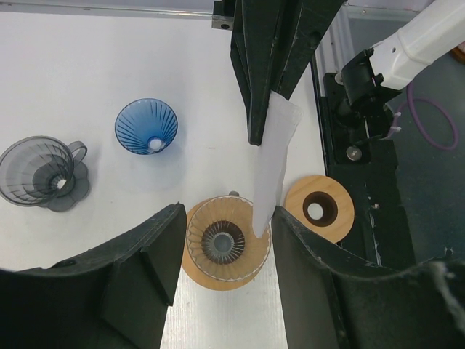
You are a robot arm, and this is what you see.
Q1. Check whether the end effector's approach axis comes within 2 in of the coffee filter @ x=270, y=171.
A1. Yes.

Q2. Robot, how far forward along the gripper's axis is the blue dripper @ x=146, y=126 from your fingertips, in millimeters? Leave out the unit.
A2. 287

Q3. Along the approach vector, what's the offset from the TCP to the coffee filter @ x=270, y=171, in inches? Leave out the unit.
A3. 1.3

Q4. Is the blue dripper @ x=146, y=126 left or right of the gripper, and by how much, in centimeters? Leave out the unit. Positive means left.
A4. 15.1

